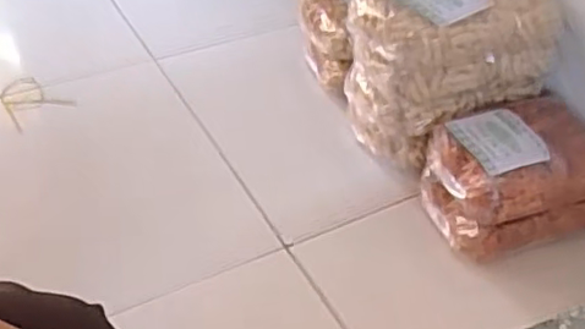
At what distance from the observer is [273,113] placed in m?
1.218

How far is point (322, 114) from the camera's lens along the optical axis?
1208 millimetres

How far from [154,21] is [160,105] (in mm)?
618

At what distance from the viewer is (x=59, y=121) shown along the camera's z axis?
40.97 inches

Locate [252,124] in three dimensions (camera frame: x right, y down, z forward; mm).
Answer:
(-66, -67, 1225)

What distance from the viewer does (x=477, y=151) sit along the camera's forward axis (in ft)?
3.011

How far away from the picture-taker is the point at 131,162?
1.054 metres

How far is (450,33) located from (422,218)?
0.238 m

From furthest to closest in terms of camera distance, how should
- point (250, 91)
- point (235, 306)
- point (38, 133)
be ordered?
point (250, 91), point (38, 133), point (235, 306)

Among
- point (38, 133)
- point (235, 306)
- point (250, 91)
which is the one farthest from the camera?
point (250, 91)

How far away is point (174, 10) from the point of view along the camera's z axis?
1.628m

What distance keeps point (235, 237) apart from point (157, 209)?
0.120 metres

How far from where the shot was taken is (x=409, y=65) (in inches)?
35.66

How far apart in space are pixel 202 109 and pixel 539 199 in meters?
0.566

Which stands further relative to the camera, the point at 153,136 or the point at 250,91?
the point at 250,91

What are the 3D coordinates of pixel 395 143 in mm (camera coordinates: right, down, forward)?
(140, -28, 1008)

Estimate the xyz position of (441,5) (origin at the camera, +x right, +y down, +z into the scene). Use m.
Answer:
(0.183, -0.196, 0.922)

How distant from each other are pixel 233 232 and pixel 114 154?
0.206 meters

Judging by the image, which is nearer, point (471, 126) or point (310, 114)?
point (471, 126)

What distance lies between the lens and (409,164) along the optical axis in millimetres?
1017

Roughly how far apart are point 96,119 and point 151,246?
207 millimetres

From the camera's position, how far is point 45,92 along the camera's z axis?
104.5 cm

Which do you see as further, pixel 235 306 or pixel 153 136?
pixel 153 136
